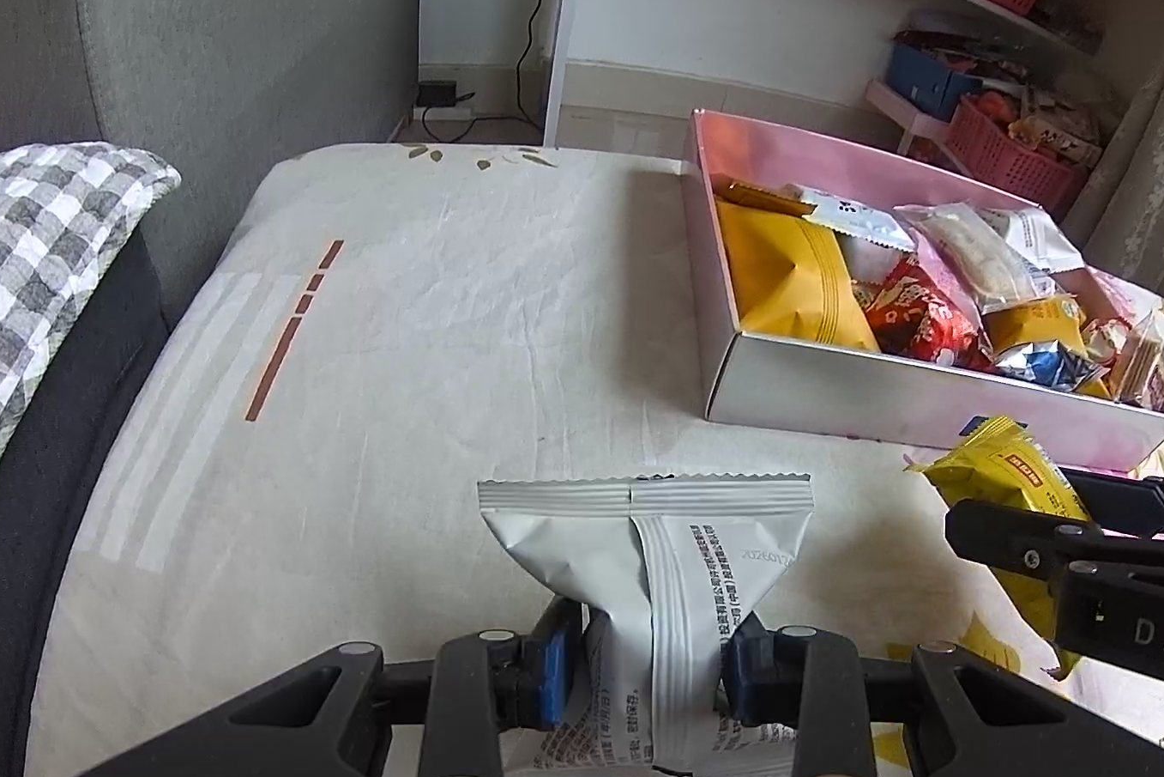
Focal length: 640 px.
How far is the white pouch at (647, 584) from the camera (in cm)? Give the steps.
Physical size ≈ 6.0 cm
Opposite edges: (645, 479), (653, 762)
Apparent size = √((653 - 645)² + (762 - 479)²) = 283 px
Depth = focal length · physical size / apparent size = 640 · 6.0 / 283 = 13.6 cm
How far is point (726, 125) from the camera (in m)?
0.331
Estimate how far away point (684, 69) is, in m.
1.057
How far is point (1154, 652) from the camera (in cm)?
9.4
